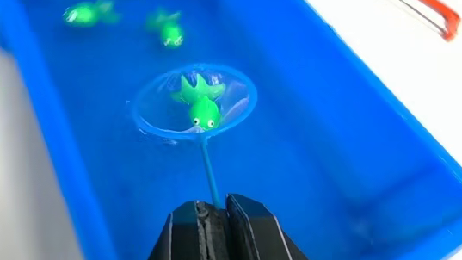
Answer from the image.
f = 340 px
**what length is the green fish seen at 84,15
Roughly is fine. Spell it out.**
four centimetres

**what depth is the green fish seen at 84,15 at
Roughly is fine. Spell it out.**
twenty-four centimetres

